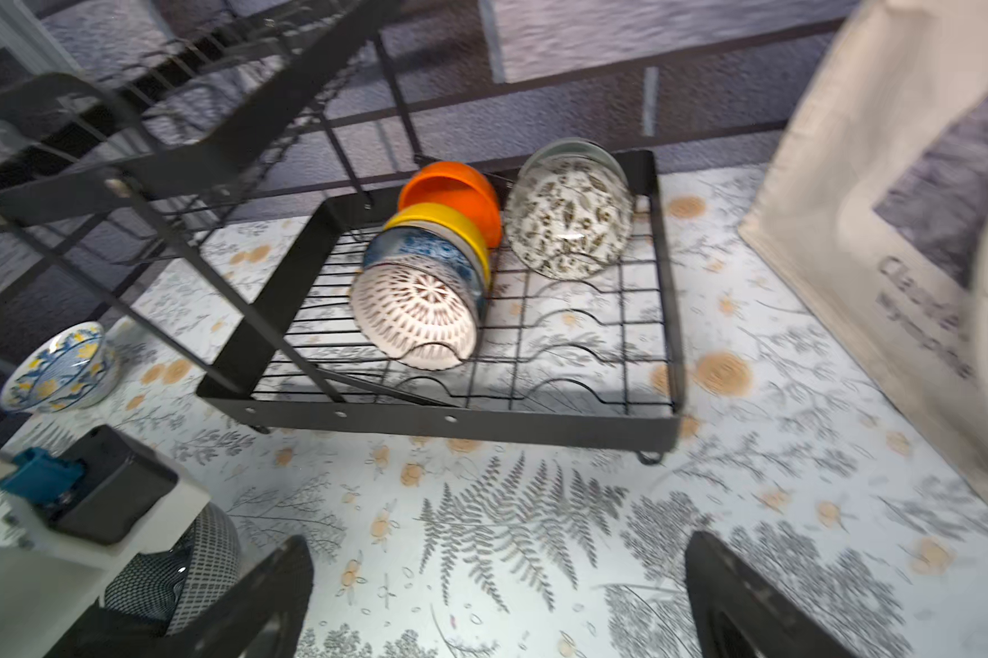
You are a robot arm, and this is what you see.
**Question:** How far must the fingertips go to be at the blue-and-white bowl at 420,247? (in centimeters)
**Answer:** about 25 centimeters

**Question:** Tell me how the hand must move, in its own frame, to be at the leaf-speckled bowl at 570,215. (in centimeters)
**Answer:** 7 centimeters right, 3 centimeters up, 30 centimeters forward

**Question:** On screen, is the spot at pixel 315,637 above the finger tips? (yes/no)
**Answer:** no

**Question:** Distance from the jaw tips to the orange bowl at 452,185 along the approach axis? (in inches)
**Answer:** about 14 inches

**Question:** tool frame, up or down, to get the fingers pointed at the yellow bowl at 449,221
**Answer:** up

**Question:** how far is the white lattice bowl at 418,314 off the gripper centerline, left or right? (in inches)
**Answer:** 3 inches left

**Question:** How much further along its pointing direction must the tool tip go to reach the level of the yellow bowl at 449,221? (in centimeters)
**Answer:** about 28 centimeters

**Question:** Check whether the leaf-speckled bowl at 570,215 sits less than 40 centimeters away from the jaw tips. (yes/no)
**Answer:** yes

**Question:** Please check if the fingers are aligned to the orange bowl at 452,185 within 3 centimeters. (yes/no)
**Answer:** no

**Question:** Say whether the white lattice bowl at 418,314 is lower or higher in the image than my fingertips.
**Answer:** higher

